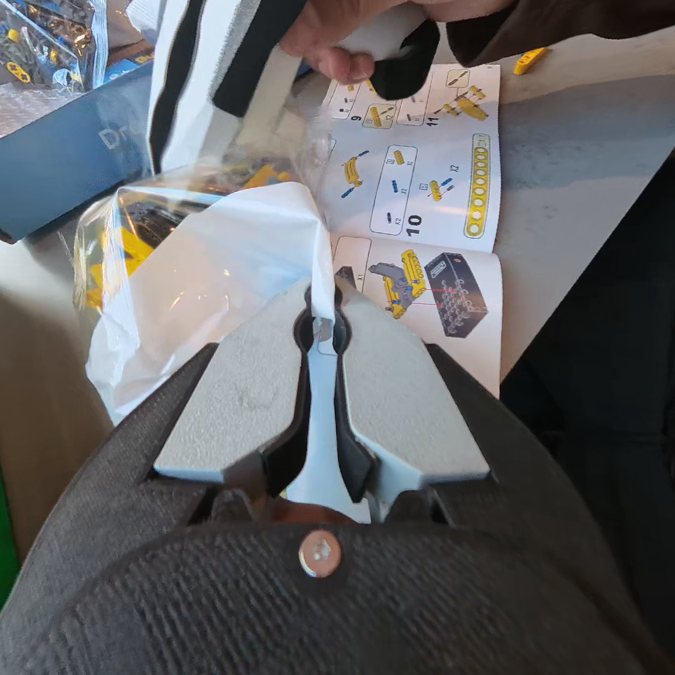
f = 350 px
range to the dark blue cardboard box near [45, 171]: 191 mm
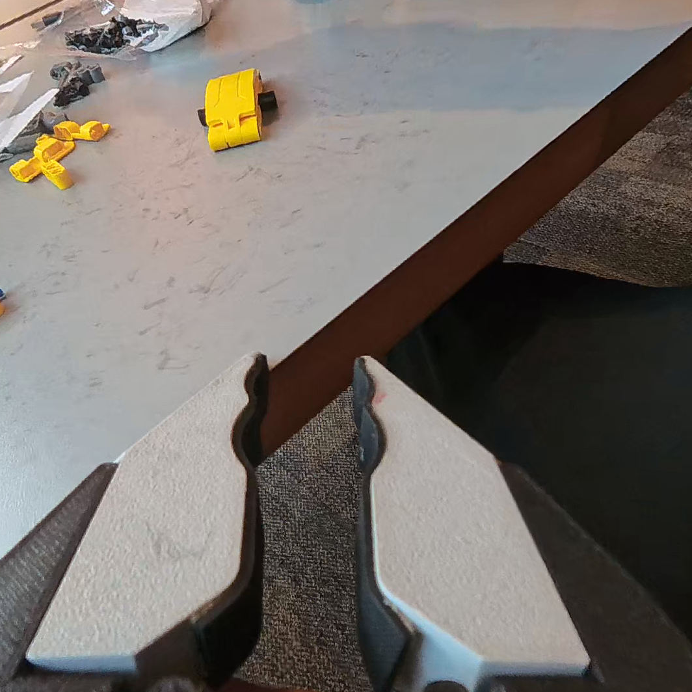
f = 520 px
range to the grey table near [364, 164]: 226 mm
